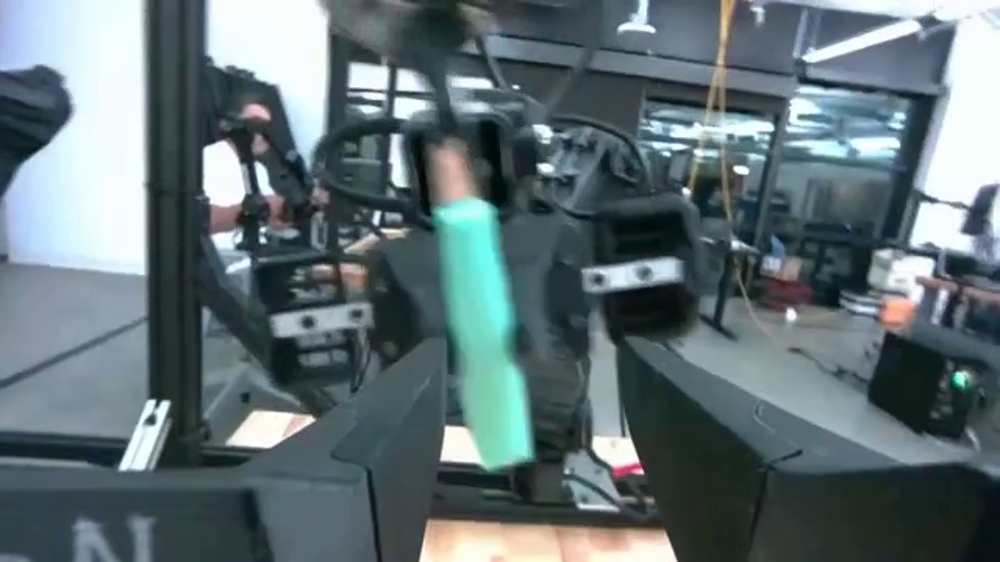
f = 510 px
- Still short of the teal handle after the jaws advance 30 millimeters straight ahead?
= Yes.
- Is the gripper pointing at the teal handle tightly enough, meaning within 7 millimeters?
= No.
